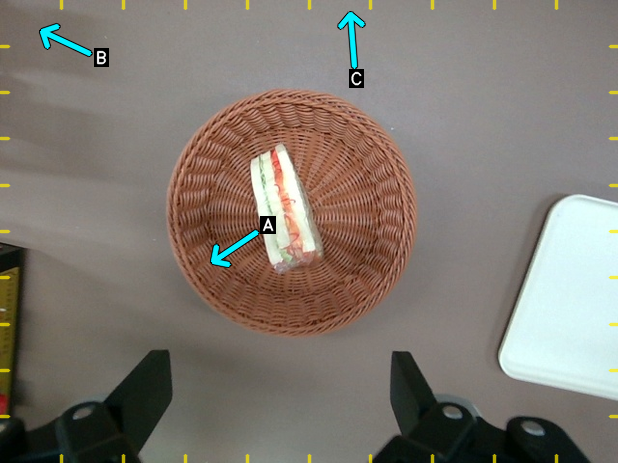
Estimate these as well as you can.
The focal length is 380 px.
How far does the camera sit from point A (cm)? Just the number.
48.3

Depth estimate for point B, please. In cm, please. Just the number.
44.9

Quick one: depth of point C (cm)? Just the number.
44.2

